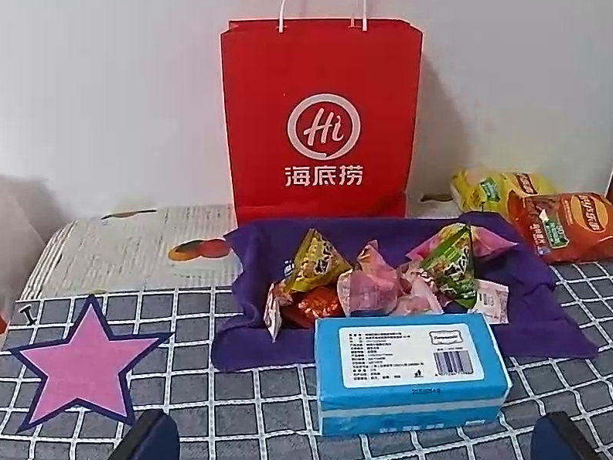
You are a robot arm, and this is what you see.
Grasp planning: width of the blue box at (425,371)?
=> 9.7 centimeters
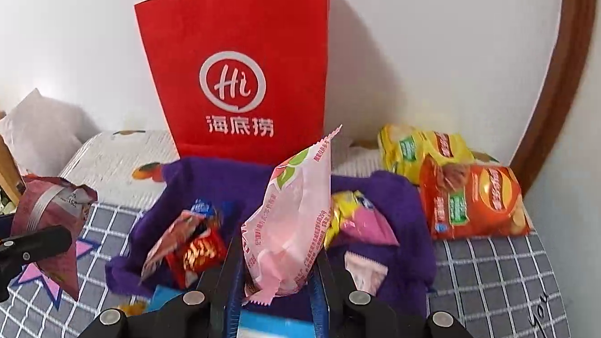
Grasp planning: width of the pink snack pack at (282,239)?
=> 2.5 centimeters
